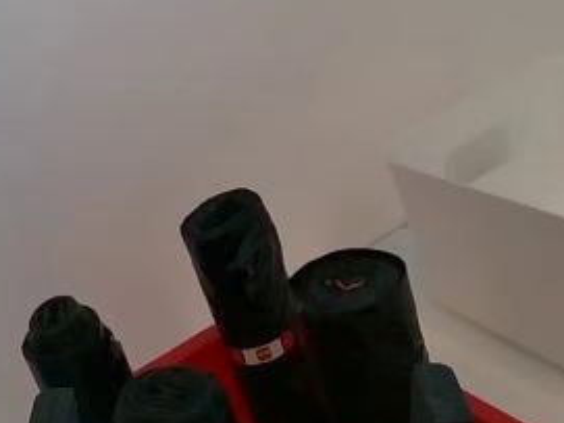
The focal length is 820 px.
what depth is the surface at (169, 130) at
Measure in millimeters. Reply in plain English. The surface at (169, 130) is at a depth of 545 mm.
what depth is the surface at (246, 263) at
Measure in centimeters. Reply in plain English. The distance between the lens and the surface at (246, 263) is 39.2 cm.
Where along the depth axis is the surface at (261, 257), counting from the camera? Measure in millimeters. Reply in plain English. The camera is separated from the surface at (261, 257) by 400 mm.
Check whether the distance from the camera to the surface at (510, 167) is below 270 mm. no
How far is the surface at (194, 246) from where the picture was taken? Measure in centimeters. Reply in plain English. From the lens, the surface at (194, 246) is about 39.6 cm away.
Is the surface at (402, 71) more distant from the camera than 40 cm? yes
